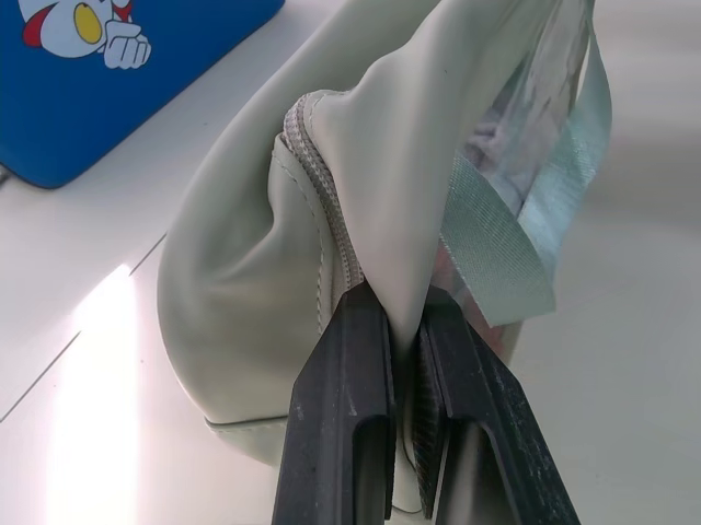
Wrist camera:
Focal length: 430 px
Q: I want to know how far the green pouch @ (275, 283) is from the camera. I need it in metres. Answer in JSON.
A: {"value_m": 0.096}
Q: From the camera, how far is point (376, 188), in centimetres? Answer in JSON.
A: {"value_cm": 7.8}
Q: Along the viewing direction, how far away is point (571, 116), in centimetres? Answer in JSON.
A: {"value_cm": 18.6}
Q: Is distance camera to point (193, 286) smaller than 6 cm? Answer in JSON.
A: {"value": false}
